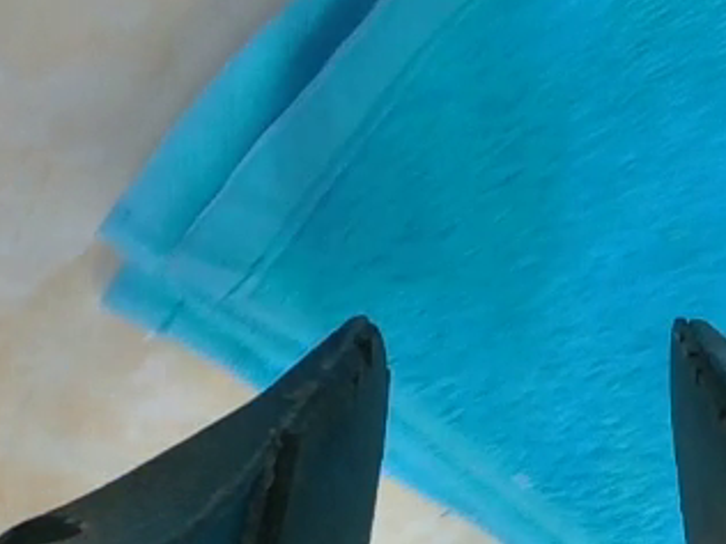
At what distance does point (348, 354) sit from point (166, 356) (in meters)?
0.08

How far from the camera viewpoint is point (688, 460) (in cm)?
12.8

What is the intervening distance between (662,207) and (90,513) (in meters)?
0.15

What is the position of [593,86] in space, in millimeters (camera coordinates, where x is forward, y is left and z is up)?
(189, -45, 36)

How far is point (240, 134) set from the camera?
0.599 ft

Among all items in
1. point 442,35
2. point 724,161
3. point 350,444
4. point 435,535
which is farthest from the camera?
point 435,535

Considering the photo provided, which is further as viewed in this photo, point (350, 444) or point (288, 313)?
point (288, 313)

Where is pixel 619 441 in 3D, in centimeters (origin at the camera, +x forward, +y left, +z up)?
(21.6, -5.7, -3.8)

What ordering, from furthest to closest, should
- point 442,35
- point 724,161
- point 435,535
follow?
point 435,535 > point 724,161 > point 442,35

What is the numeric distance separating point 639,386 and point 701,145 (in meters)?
0.06

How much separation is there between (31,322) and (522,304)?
0.09 meters

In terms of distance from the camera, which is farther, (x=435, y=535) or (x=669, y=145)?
(x=435, y=535)

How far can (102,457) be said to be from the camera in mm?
207

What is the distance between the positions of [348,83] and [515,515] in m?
0.10

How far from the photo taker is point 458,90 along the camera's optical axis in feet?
0.60

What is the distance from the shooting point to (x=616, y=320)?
207 millimetres

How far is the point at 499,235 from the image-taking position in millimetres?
195

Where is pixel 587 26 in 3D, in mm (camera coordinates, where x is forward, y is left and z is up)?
(184, -43, 47)

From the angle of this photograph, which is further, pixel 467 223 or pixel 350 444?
pixel 467 223

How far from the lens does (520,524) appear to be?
0.22 meters

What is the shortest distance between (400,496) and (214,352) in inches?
2.19

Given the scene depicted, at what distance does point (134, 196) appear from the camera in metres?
0.19

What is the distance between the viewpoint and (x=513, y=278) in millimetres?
199
